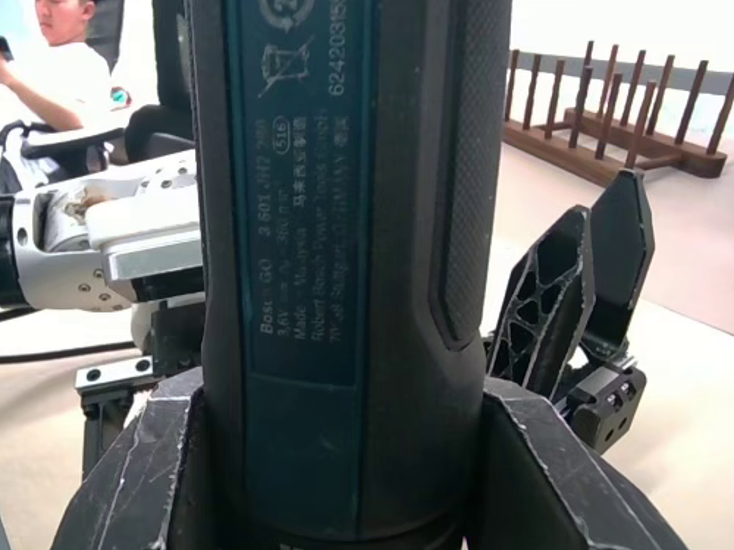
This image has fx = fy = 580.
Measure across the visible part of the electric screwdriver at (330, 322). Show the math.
True size ≈ 3.3 cm
Endpoints: (206, 322), (479, 322)
Size in pixels = 479 − 206 = 273 px
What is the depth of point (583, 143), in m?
0.612
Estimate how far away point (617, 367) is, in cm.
22.3
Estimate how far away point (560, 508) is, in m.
0.061
